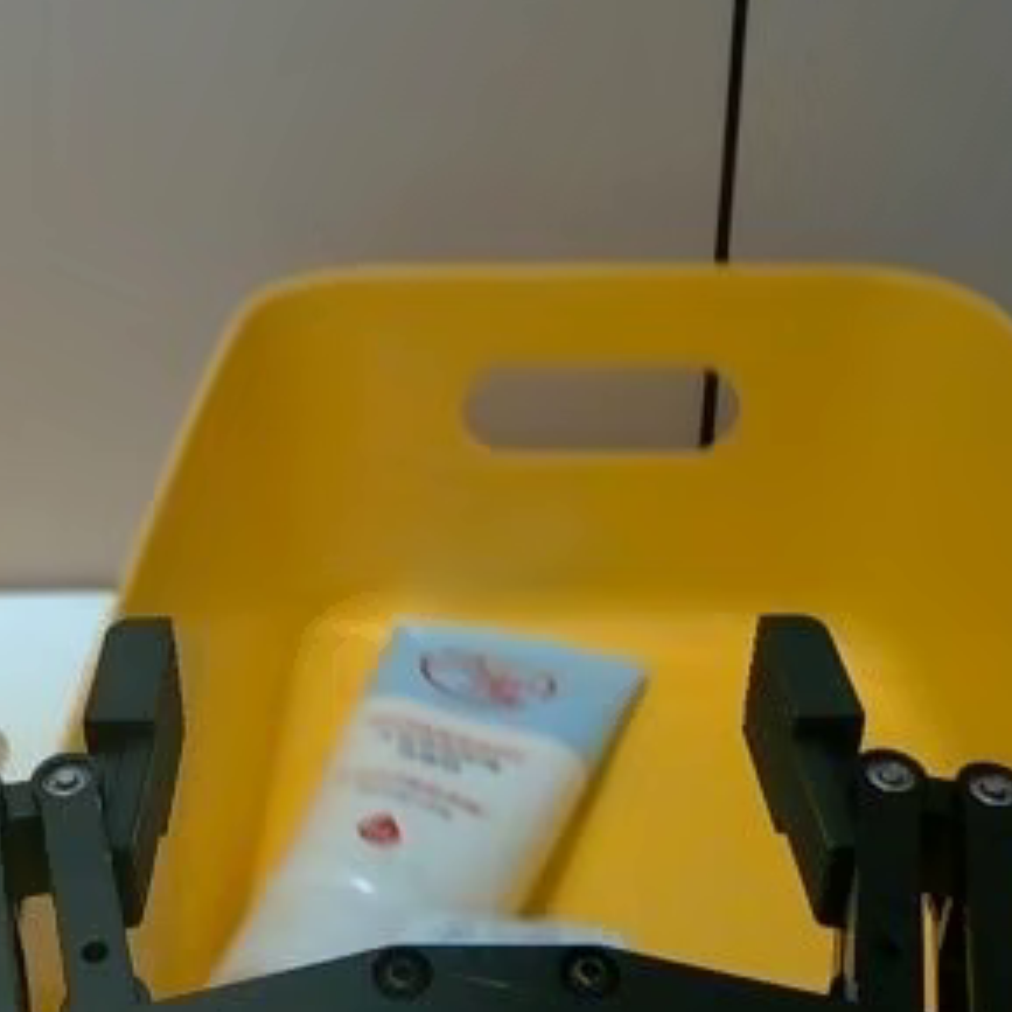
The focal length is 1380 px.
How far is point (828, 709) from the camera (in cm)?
15.4
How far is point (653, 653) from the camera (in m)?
0.419
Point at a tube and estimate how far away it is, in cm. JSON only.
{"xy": [432, 789], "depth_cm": 31.6}
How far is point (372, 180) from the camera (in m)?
0.395
